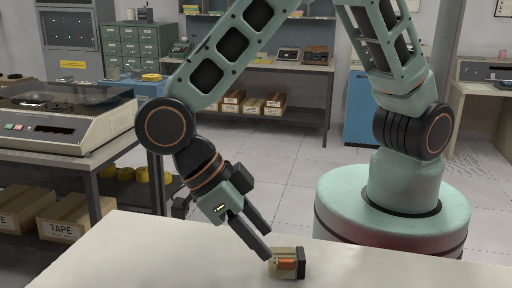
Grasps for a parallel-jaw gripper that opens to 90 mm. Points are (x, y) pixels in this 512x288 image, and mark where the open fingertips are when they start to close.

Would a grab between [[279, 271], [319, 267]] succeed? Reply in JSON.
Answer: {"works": true}

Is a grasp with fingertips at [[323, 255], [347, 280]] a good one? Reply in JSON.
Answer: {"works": false, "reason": "misses"}

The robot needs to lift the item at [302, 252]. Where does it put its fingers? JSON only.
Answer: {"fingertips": [[288, 268], [311, 268]]}

